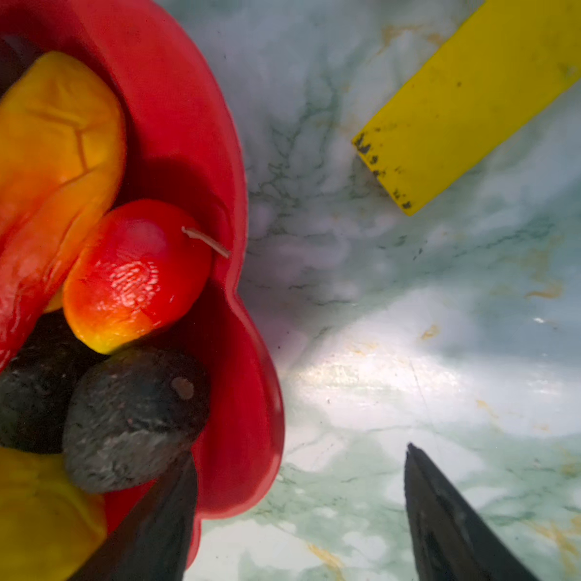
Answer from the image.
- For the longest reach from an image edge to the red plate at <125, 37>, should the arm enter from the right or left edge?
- right
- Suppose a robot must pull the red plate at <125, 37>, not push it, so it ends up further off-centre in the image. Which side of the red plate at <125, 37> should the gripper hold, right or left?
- left
